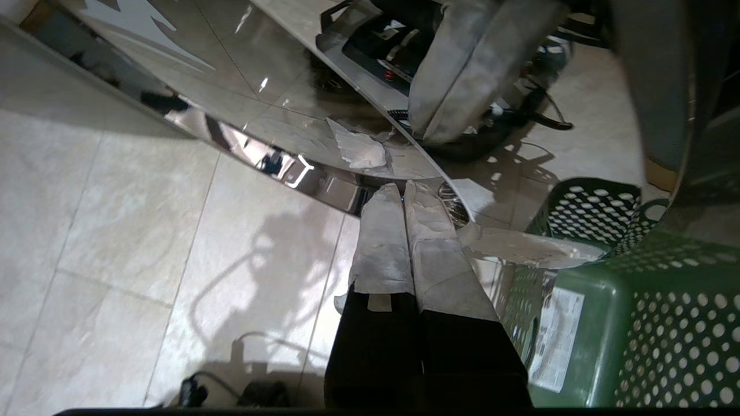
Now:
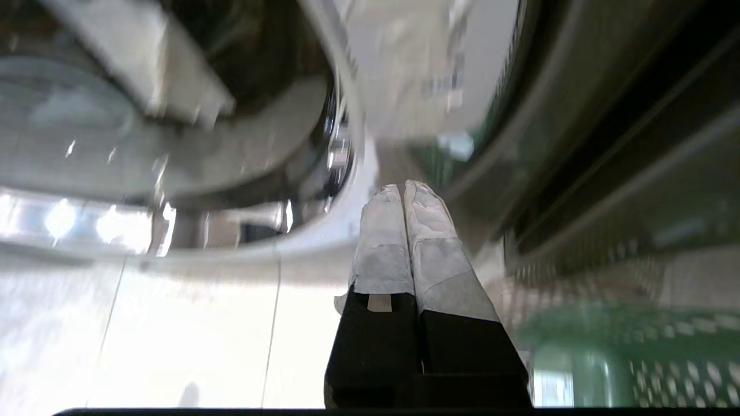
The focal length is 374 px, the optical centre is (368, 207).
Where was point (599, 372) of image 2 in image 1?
[608, 297]
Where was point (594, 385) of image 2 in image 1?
[601, 306]
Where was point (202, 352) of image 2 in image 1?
[284, 226]
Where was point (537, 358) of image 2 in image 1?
[560, 278]
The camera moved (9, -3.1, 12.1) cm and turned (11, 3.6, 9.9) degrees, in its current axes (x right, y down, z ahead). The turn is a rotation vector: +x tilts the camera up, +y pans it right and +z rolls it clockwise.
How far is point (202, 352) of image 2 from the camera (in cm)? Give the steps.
In image 1: (284, 226)
Lens distortion: small
With the camera's turn undone = (284, 226) rotated by (-11, -3.6, -9.9) degrees = (267, 317)
Disparity in x = 267 − 202 = 65 px
Pixels from centre = 267 − 368 = -101 px
Depth = (focal length × move right − pixels from centre × move ahead) / disparity = (374 × 9 − (-101) × 12.1) / 65 = (3366 − (-1222.1)) / 65 = 4588.1 / 65 = 70.6 cm
